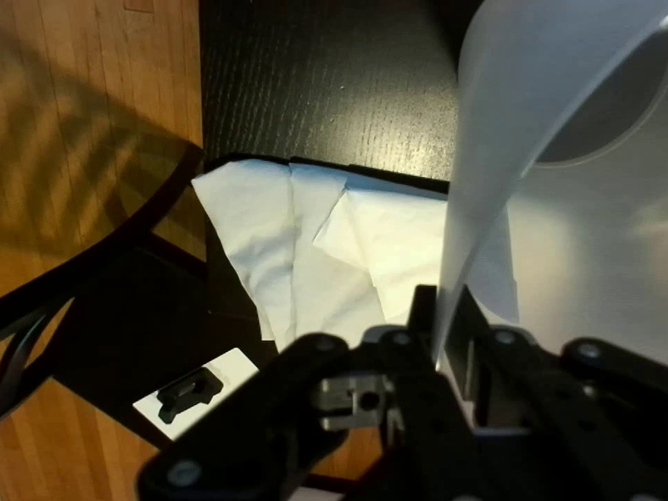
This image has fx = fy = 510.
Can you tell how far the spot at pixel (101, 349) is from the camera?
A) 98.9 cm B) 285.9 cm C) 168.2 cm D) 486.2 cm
A
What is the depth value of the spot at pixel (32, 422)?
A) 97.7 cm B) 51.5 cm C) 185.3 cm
C
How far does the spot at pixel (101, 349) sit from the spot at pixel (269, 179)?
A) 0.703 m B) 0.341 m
A
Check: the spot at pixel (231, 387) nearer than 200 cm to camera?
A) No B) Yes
B
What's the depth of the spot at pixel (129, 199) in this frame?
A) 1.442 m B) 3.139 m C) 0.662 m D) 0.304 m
A
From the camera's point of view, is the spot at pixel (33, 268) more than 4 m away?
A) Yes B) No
B
